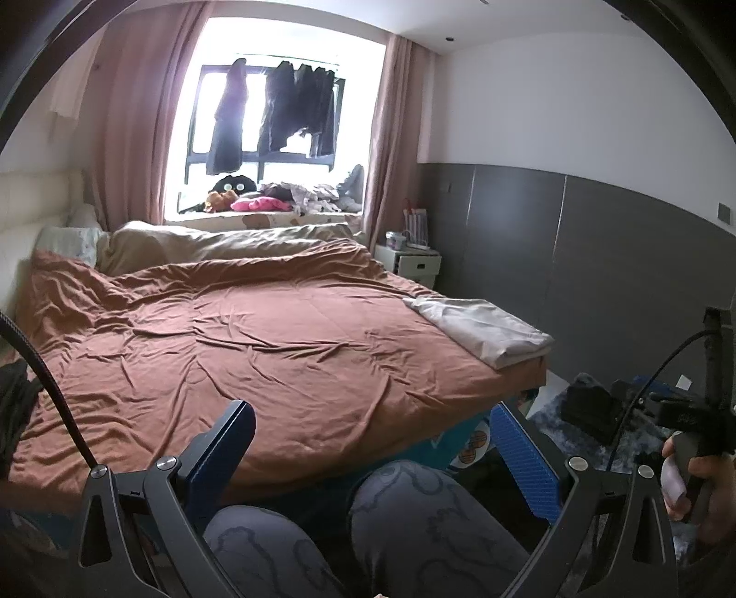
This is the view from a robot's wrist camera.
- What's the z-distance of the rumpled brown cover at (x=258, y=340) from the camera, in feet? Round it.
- Approx. 2ft
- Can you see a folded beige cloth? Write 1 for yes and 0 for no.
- 1
